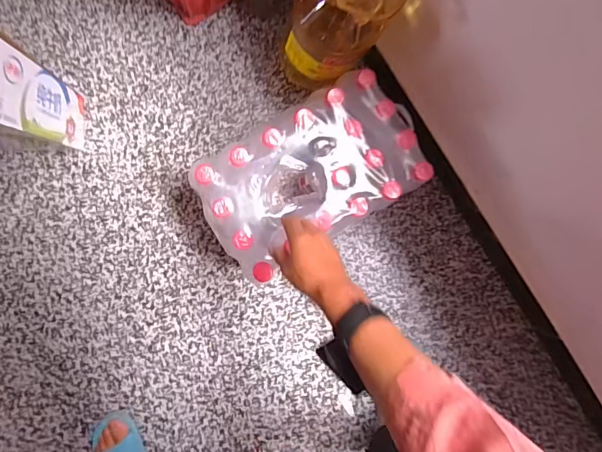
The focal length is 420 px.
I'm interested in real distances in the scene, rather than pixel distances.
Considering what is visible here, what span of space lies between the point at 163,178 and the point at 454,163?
1.898 ft

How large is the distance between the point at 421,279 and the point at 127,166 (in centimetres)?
66.3

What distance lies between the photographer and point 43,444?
83.7 centimetres

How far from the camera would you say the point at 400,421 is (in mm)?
376

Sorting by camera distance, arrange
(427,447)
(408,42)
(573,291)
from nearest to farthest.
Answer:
1. (427,447)
2. (408,42)
3. (573,291)

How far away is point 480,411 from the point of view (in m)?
0.346

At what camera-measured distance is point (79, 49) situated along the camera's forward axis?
0.794m

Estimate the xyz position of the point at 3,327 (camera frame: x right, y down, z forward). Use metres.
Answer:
(-0.609, 0.205, 0.813)

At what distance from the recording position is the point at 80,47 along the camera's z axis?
793mm

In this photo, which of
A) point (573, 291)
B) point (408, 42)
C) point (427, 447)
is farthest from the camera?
point (573, 291)

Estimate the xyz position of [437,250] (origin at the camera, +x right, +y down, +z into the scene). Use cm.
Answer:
(28.3, 4.5, 93.7)

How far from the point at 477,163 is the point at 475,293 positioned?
11.87 inches

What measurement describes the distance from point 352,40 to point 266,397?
712 millimetres

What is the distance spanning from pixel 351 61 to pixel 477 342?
2.096 feet

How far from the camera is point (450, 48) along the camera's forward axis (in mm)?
677

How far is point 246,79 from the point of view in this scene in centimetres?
85.2

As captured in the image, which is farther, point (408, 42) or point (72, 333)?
point (72, 333)

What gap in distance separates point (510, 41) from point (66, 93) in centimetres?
73.5

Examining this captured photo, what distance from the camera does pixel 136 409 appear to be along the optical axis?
86.1 cm

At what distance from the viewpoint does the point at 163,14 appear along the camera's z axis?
32.07 inches

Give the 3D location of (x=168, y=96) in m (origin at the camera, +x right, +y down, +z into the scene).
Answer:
(-0.281, -0.276, 0.831)

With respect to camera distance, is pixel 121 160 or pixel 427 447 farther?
pixel 121 160

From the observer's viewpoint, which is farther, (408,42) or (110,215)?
(110,215)
